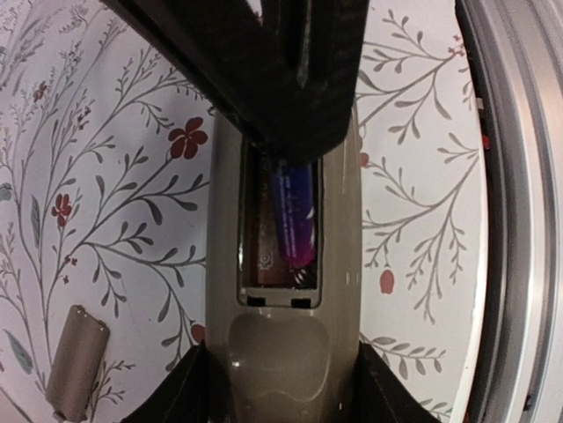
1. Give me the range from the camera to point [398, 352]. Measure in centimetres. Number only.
9.4
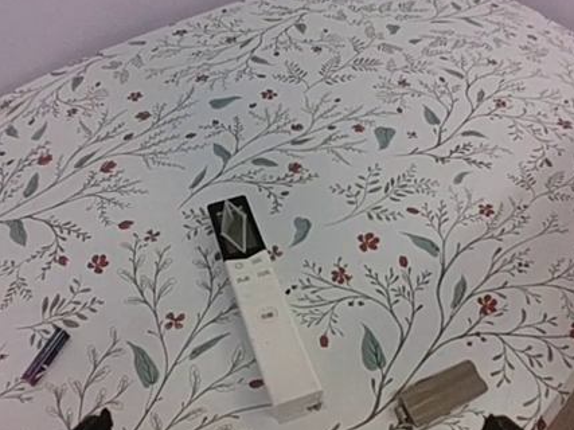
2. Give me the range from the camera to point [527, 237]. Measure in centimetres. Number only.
32.3
